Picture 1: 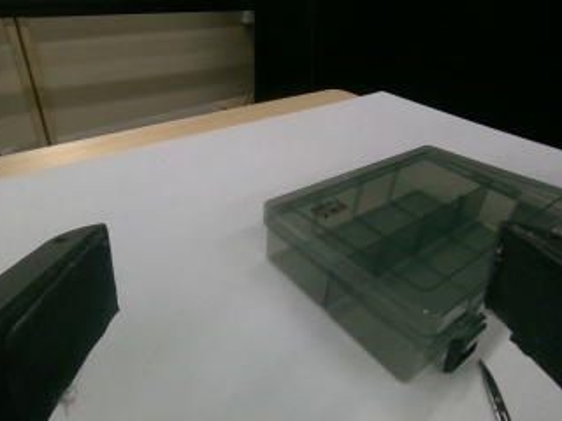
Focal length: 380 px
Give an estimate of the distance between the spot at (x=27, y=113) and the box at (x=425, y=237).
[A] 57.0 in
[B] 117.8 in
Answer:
[A]
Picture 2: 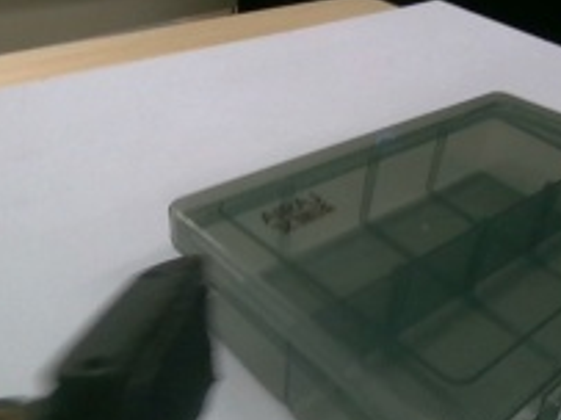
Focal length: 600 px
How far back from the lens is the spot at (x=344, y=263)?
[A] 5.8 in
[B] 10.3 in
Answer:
[B]
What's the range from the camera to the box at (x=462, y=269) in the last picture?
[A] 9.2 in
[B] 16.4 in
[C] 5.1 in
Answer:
[A]
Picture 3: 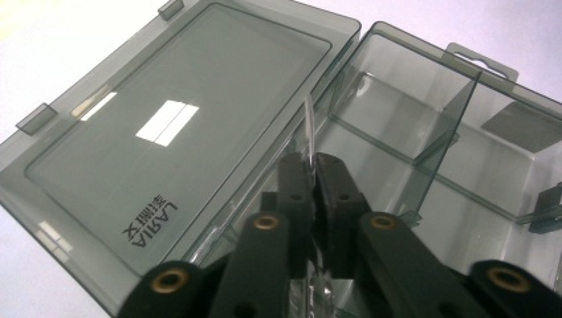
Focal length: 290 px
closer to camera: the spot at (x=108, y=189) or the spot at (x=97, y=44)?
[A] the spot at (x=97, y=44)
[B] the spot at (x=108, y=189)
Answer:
[B]
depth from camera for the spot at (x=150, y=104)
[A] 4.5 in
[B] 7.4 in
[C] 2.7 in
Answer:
[B]
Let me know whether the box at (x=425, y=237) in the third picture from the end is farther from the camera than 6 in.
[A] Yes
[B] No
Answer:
[A]
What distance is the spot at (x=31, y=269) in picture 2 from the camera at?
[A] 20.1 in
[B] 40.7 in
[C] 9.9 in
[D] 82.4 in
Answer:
[C]
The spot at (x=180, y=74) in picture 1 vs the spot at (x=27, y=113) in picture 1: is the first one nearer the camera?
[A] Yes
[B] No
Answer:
[B]
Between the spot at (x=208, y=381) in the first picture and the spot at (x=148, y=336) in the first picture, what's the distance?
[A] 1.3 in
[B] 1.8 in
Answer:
[B]
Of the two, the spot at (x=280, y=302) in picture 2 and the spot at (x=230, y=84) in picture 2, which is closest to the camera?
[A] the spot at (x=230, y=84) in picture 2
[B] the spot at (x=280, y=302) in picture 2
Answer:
[B]
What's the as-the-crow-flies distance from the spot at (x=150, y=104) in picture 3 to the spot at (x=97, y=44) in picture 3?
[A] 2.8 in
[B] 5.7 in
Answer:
[A]
